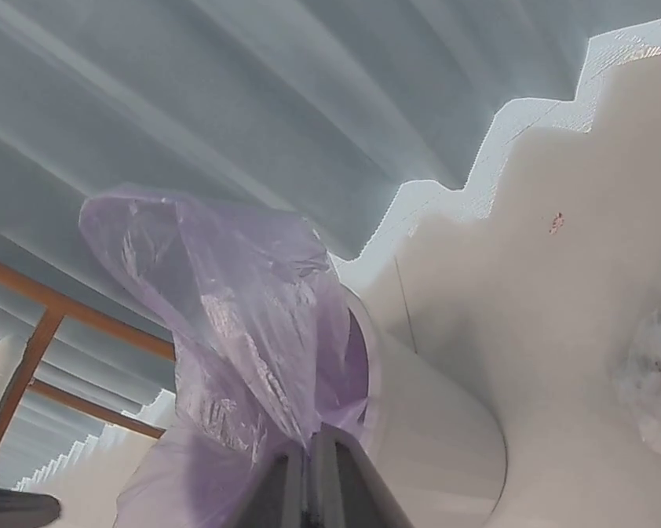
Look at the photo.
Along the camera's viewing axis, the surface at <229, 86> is 0.509 metres out.
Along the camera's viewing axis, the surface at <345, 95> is 0.541 metres out.
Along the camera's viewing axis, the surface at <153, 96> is 0.464 metres out.
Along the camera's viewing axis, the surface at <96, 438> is 1.342 metres out.
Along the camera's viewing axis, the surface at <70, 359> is 0.898 metres out.
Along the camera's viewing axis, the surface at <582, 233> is 0.429 metres out.
